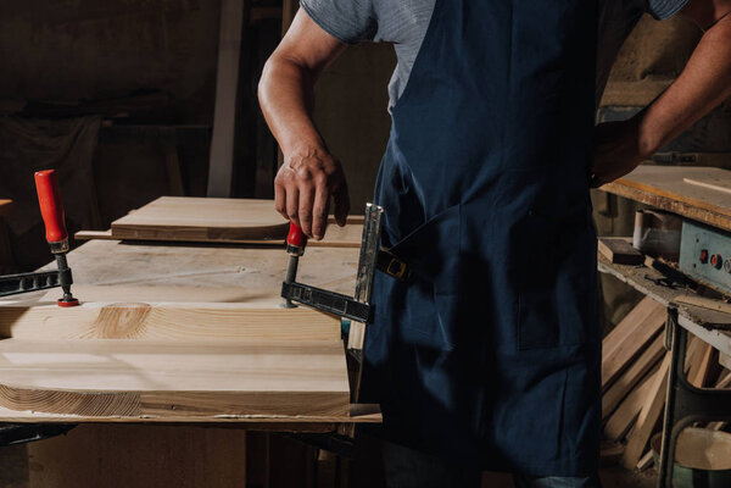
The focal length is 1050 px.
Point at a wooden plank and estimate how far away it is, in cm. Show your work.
Position in the image: (218, 223)
Edge pixels: (77, 233), (362, 228)
Apparent span = √((362 - 77)² + (233 - 228)²) = 285 px
Real span ≈ 61.1 cm
Depth = focal length × real span / apparent span = 1050 × 61.1 / 285 = 225.1 cm
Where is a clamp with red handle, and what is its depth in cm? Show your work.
Position in the image: (55, 229)
Edge pixels: (44, 170), (70, 305)
Apparent span = √((70 - 44)² + (305 - 170)²) = 137 px
Real span ≈ 21.6 cm
Depth = focal length × real span / apparent span = 1050 × 21.6 / 137 = 165.5 cm
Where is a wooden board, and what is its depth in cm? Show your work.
Position in the image: (329, 240)
Edge pixels: (73, 236), (361, 238)
Apparent span = √((361 - 73)² + (238 - 236)²) = 288 px
Real span ≈ 62.6 cm
Depth = focal length × real span / apparent span = 1050 × 62.6 / 288 = 228.2 cm
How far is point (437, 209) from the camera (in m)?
1.553
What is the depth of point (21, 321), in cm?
158.8
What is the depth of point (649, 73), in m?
3.319
